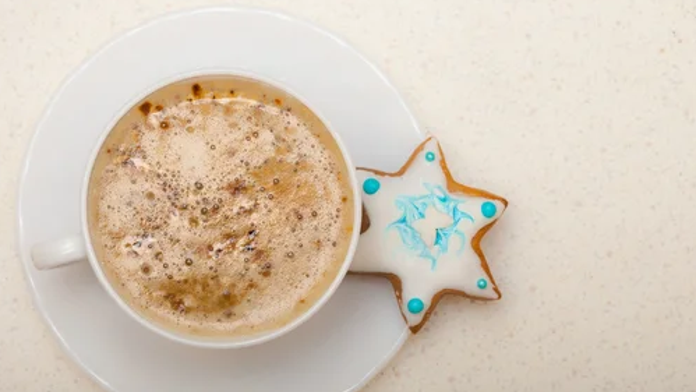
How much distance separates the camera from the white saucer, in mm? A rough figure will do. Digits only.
495
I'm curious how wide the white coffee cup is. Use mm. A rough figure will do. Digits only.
90
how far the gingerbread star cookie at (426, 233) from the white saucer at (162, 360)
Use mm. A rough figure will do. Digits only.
107
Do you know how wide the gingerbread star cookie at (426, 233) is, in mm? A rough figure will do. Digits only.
56
